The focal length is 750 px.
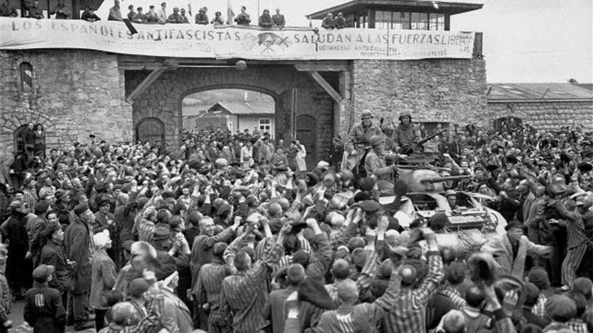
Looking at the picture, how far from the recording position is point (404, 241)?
7867 millimetres

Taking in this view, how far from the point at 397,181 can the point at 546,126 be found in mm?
22983

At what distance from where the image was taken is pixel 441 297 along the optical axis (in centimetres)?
699

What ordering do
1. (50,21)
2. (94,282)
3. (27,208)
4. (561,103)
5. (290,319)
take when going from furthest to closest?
1. (561,103)
2. (50,21)
3. (27,208)
4. (94,282)
5. (290,319)

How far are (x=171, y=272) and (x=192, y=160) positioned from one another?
7.63 meters

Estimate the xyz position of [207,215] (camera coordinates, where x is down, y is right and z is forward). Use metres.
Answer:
(0.73, -1.33, 11.20)

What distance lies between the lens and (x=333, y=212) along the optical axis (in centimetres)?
994

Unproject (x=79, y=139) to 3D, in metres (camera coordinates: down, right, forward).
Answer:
(-0.86, -6.91, 23.94)

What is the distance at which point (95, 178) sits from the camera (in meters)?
16.4

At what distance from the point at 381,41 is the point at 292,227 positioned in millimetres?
20460

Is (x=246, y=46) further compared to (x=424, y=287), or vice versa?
(x=246, y=46)

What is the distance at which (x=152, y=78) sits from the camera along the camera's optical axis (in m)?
25.6

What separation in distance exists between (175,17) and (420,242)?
18.6m

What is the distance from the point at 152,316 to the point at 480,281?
2.78 metres

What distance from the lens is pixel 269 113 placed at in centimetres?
5166

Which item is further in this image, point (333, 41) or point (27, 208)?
point (333, 41)

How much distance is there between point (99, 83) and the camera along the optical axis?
24.2 metres

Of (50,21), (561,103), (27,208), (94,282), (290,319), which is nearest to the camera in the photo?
(290,319)

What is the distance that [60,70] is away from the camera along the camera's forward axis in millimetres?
23625

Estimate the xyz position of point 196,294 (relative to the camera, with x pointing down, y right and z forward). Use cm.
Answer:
(153, -119, 893)

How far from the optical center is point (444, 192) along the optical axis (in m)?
12.8

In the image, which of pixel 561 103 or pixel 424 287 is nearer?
pixel 424 287

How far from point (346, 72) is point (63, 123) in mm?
10157
